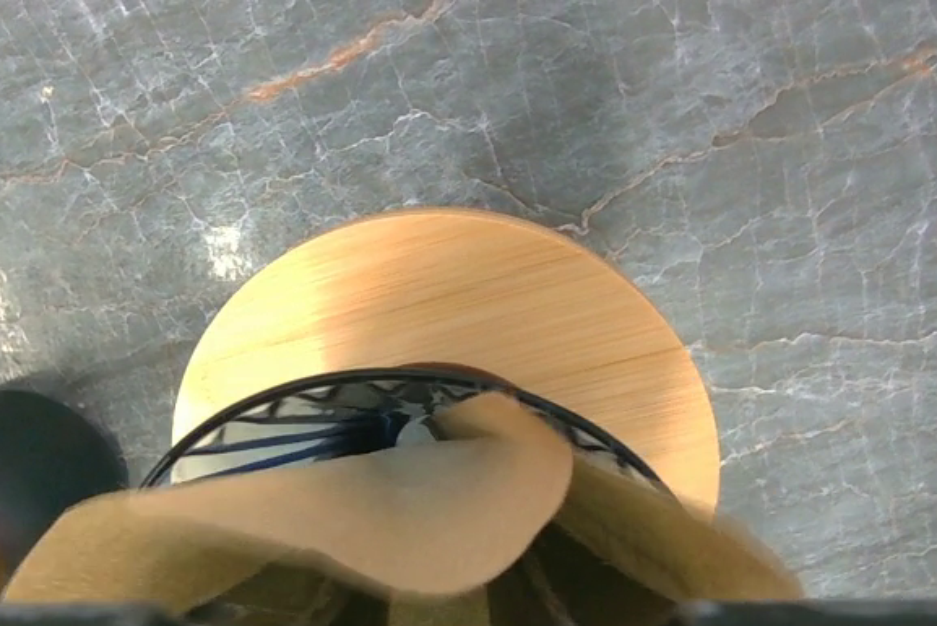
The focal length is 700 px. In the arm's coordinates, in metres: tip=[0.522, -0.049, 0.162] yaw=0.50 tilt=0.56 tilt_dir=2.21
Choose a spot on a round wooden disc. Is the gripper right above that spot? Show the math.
Round wooden disc: pixel (445, 285)
Spot straight below the gripper: (468, 319)
Error right in the image ≈ 0.002 m
Error up in the image ≈ 0.039 m
Image right, in the arm's axes = (cos(yaw), sin(yaw)) = (cos(0.50), sin(0.50)) = (0.878, 0.479)
Image up, in the arm's axes = (-sin(yaw), cos(yaw)) = (-0.479, 0.878)
Move = error right · image right + error up · image up = 0.002 · (0.878, 0.479) + 0.039 · (-0.479, 0.878) = (-0.017, 0.035) m
Goal = tip + move = (0.522, -0.049) + (-0.017, 0.035) = (0.505, -0.014) m
Length of the move = √((-0.017)² + 0.035²) = 0.039 m
Lined up (within 0.02 m)? 0.039 ≥ 0.02, so no
